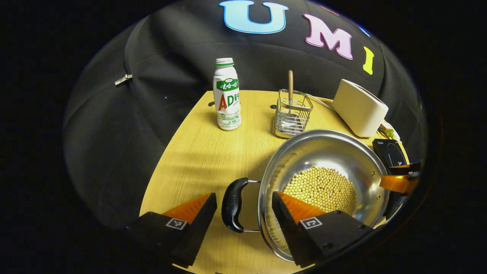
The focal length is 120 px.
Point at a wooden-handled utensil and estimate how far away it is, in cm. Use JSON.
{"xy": [290, 85], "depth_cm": 28.3}
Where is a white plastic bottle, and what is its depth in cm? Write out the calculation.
Position in the image: (226, 95)
Edges: (213, 95), (239, 93)
Apparent size = √((239 − 213)² + (95 − 93)²) = 26 px
Actual size ≈ 5.3 cm
Distance = focal length × actual size / apparent size = 120 × 5.3 / 26 = 24.5 cm
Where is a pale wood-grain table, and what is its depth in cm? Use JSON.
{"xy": [198, 152], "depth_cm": 24.8}
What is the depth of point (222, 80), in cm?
20.8
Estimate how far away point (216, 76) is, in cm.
20.5
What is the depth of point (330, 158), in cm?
20.8
